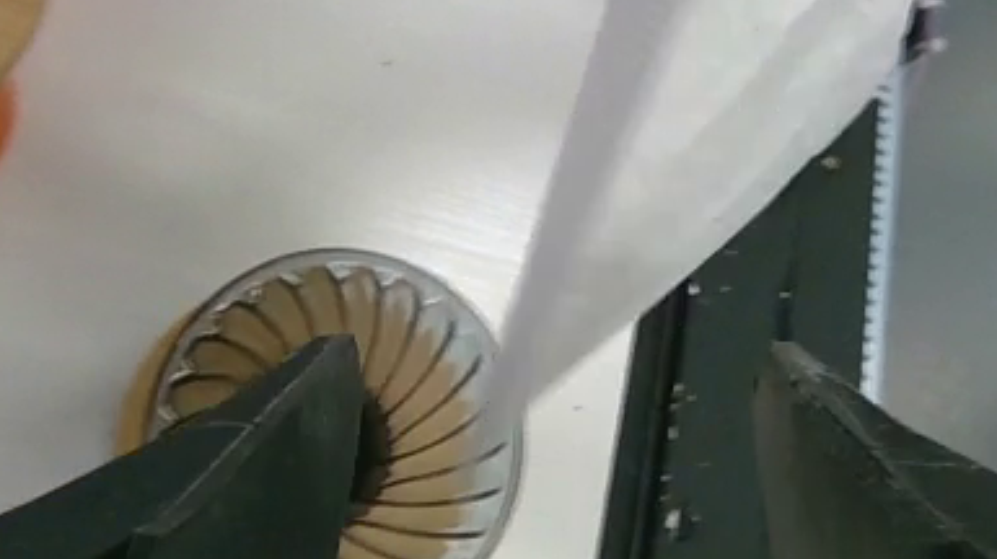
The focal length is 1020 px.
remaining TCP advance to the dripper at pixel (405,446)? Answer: I'd say 86 millimetres.
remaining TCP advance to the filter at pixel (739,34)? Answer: I'd say 19 millimetres.
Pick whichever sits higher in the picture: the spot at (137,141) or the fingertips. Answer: The spot at (137,141) is higher in the picture.
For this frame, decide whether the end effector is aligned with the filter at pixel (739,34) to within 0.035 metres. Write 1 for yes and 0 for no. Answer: 0
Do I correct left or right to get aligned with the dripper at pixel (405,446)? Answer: Left, I think.
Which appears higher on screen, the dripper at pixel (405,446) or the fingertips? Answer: In the picture, the fingertips appear higher than the dripper at pixel (405,446).
